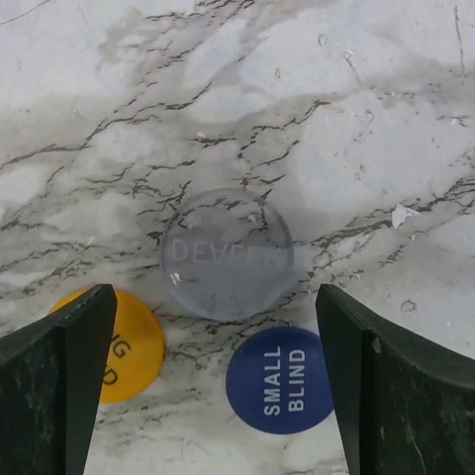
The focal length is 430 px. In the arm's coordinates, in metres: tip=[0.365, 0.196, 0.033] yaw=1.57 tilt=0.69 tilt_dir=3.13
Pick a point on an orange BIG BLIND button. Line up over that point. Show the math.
Orange BIG BLIND button: at (136, 353)
Where the gripper would land: (219, 282)
Offset right in the image ≈ -0.034 m
Offset up in the image ≈ -0.029 m
Image right, in the arm's axes = (cos(yaw), sin(yaw)) = (cos(1.57), sin(1.57)) = (0.001, 1.000)
Image up, in the arm's axes = (-sin(yaw), cos(yaw)) = (-1.000, 0.001)
Move = offset right × image right + offset up × image up = -0.034 × (0.001, 1.000) + (-0.029) × (-1.000, 0.001) = (0.029, -0.034) m
New position = tip + move = (0.365, 0.196) + (0.029, -0.034) = (0.394, 0.162) m
Distance to move = √(0.029² + (-0.034)²) = 0.045 m
Already lined up (within 0.02 m)? 0.045 ≥ 0.02, so no
